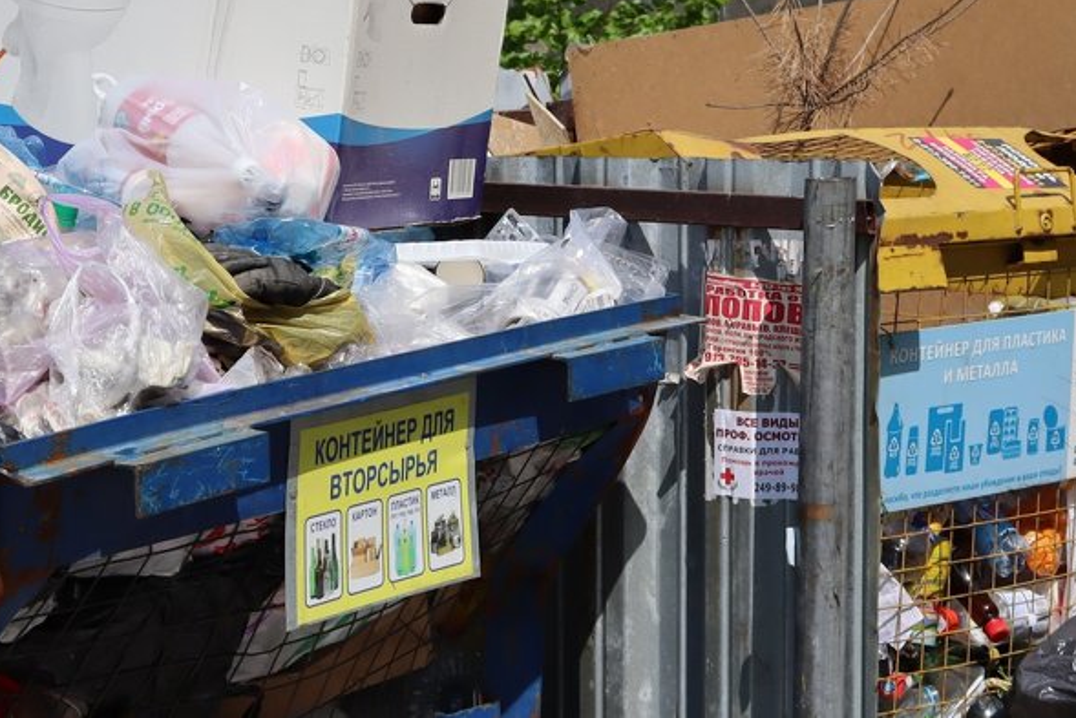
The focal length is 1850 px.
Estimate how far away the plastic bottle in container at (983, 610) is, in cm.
382.8
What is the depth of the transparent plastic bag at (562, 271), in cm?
295.5
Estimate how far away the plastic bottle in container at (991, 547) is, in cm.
377.5
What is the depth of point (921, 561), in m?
3.62
